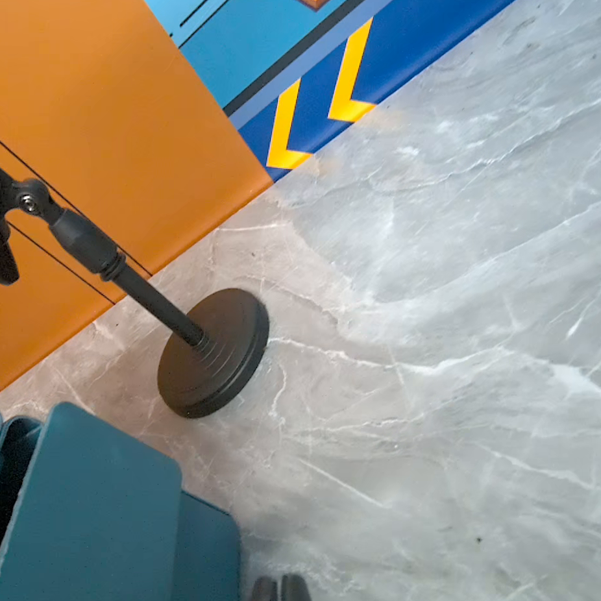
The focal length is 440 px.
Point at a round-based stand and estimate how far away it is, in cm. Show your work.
Location: (201, 378)
Opposite edges: (172, 410), (254, 297)
Span in the image = √((254 − 172)² + (410 − 297)²) = 140 px
True span ≈ 11.0 cm
Distance = focal length × true span ÷ span in the image = 440 × 11.0 ÷ 140 = 34.6 cm
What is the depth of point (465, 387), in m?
0.237
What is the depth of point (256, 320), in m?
0.352
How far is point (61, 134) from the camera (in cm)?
45.5
